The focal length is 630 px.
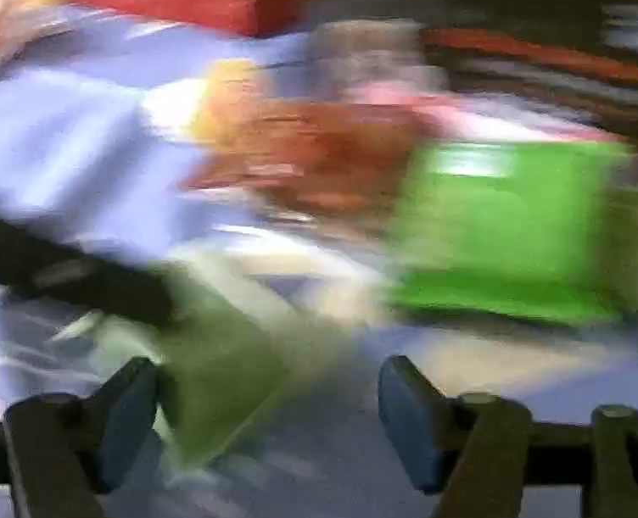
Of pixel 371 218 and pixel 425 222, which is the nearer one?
pixel 425 222

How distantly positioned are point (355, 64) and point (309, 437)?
0.213 m

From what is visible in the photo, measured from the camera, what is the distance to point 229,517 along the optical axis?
0.151 meters

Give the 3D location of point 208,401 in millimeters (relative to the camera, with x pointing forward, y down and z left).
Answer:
(153, 36, 27)

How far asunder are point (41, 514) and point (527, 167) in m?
0.191

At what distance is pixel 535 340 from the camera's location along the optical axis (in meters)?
0.191

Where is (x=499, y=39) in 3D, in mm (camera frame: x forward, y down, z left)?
(266, -98, -83)

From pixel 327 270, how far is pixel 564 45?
0.472 ft

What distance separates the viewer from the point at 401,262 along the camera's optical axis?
203mm

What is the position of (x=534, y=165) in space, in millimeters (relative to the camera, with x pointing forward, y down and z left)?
(210, -32, -75)

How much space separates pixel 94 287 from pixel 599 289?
14.8cm

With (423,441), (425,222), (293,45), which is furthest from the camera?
(293,45)

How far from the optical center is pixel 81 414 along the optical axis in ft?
0.301

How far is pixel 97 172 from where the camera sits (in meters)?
0.289

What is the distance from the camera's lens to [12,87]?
0.397 metres

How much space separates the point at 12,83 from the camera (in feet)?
1.328

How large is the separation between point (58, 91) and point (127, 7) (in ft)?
0.520

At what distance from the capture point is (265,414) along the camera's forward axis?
174 millimetres

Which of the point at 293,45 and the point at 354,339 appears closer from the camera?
the point at 354,339

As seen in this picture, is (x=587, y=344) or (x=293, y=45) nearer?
(x=587, y=344)

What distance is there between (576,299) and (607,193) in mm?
46

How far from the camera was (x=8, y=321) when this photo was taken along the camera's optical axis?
206 millimetres

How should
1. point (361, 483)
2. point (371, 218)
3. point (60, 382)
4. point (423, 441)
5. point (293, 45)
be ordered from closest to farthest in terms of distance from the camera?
point (423, 441) → point (361, 483) → point (60, 382) → point (371, 218) → point (293, 45)
